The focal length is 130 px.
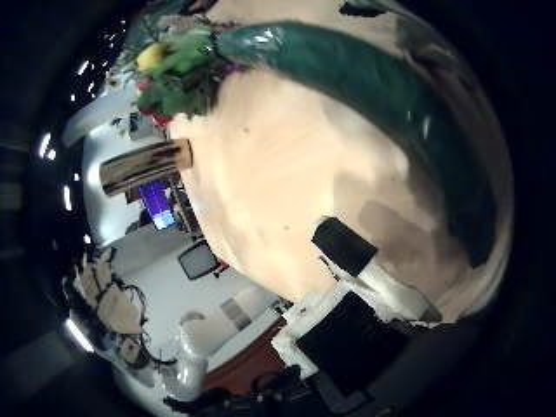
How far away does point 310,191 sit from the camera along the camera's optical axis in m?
0.121

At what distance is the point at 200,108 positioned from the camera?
173 millimetres

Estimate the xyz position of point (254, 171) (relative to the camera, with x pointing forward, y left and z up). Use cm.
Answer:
(16.6, 2.5, 4.4)

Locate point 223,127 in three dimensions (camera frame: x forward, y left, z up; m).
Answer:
(0.182, 0.080, 0.122)

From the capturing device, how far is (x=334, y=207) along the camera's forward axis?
10.8cm

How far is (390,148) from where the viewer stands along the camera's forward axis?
6.3cm

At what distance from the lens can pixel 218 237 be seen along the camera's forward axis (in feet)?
1.422

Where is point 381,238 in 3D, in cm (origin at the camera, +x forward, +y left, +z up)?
(8.6, -8.6, -2.7)

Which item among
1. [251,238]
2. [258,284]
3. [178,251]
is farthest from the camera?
[178,251]

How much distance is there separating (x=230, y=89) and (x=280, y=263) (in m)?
0.273

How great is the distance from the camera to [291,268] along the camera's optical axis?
188 mm

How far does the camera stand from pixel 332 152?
0.093 metres

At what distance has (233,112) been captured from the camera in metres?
0.153

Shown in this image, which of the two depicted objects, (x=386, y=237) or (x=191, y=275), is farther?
(x=191, y=275)

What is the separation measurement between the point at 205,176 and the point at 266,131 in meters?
0.242

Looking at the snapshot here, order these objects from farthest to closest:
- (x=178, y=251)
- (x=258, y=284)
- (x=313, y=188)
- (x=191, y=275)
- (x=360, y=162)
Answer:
(x=178, y=251), (x=191, y=275), (x=258, y=284), (x=313, y=188), (x=360, y=162)

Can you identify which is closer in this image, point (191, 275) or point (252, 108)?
point (252, 108)

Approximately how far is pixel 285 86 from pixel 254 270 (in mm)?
343

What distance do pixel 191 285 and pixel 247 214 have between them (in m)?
2.210

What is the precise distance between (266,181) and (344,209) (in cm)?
9.3

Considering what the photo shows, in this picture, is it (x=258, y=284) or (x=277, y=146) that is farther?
(x=258, y=284)

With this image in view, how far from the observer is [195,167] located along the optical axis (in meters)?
0.352

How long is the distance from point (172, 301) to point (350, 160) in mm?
2426
